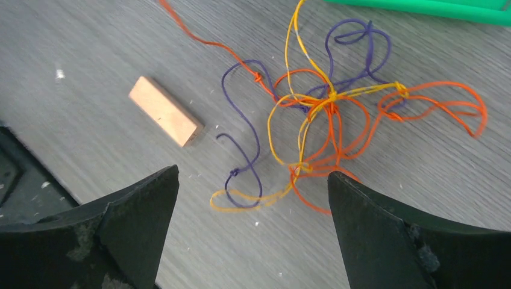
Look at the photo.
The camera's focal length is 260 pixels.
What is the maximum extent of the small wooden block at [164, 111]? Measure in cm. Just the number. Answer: 7.8
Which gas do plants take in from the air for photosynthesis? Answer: Carbon dioxide
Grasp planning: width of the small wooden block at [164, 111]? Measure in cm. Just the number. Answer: 2.8
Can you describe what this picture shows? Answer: Two black gripper fingers reach over a grey surface with a tangle of orange, yellow and purple string, a small light-coloured block and part of a green object at the top edge.
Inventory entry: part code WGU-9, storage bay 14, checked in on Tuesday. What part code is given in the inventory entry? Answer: WGU-9
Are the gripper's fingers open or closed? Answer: The gripper is open, with a wide gap between its two black fingers.
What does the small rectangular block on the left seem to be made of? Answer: Light-coloured wood
